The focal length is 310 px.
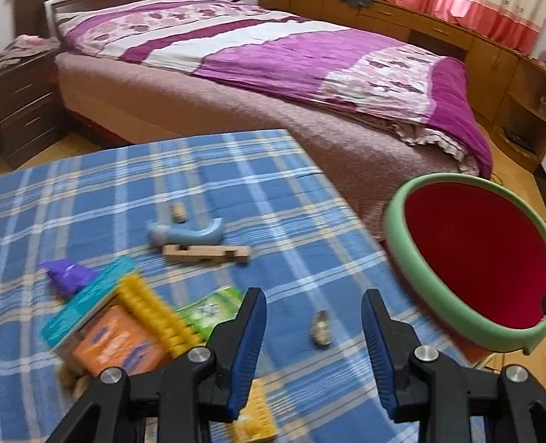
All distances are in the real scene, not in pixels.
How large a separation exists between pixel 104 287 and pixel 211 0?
8.278ft

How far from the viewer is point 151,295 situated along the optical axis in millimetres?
176

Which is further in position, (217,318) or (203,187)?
(203,187)

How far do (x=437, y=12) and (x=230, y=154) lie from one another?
317.2 centimetres

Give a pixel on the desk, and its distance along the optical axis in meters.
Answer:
[71, 207], 0.294 meters

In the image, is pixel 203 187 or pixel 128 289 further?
pixel 203 187

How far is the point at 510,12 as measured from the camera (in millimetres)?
1795

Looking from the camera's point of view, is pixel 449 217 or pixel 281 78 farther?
pixel 281 78

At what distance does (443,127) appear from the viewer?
2.027ft

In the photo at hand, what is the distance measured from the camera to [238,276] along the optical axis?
26.0 centimetres

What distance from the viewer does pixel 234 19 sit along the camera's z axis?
5.362ft

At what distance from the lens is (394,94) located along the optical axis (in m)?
0.698

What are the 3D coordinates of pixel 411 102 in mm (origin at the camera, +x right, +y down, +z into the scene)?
(343, -303, 676)

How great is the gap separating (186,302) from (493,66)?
294.9 cm

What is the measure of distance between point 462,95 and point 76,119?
1.807 meters

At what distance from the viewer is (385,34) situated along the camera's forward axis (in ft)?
7.893

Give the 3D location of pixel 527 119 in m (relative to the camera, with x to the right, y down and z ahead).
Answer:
(2.072, -0.867, 1.788)

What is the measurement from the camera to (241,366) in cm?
8.2
